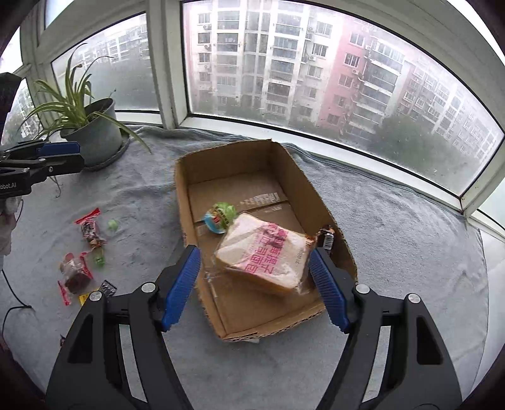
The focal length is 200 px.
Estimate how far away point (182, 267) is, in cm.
8.8
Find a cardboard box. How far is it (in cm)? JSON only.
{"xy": [253, 175], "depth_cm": 33.7}
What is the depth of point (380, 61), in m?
0.222
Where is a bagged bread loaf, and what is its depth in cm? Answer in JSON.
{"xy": [269, 254], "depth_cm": 21.1}
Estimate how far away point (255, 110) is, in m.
0.383
